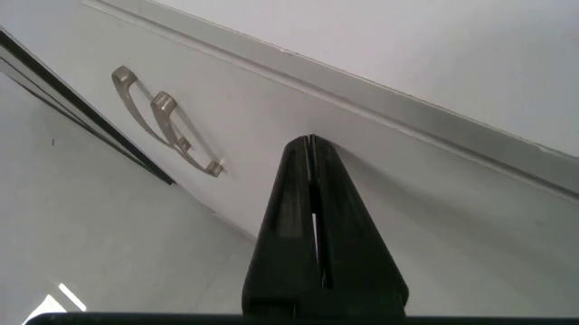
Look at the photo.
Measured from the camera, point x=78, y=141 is one hundred thirty-nine centimetres away.
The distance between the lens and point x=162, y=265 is one hundred eight centimetres.
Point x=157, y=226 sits one hundred fifteen centimetres from the camera.
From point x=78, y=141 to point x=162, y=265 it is seventy-eight centimetres.
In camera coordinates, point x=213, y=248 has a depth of one hundred nine centimetres.
